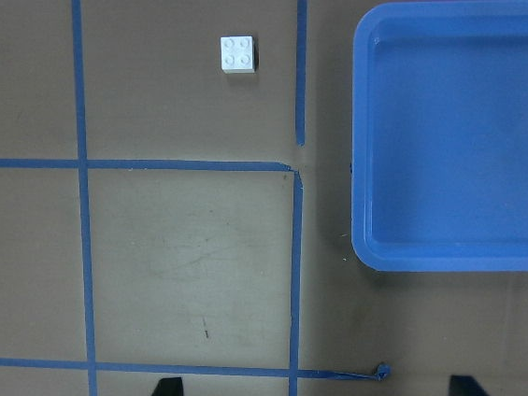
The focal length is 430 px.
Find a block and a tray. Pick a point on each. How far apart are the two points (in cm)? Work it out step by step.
Block: at (237, 54), depth ≈ 44.8 cm
Tray: at (469, 140), depth ≈ 45.8 cm
Difference across the image ≈ 26.0 cm
Depth difference = 45.8 - 44.8 = 1.0 cm
Straight-line distance = sqrt(difference across the image^2 + depth difference^2) = sqrt(26.0^2 + 1.0^2) = 26.0 cm
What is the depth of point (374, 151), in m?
0.463
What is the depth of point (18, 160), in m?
0.484
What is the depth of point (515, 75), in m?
0.446
